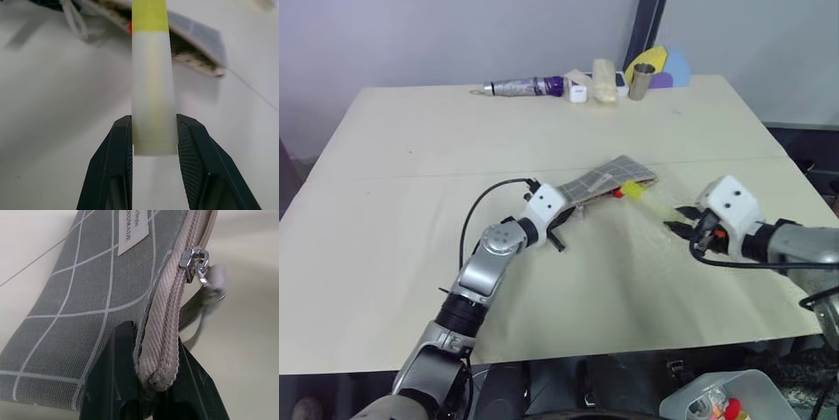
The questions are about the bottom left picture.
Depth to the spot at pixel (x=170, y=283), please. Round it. 3 inches
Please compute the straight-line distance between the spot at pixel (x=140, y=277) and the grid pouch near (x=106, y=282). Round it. 1 inch
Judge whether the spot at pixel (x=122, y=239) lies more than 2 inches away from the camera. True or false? true
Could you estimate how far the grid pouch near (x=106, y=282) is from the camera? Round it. 5 inches
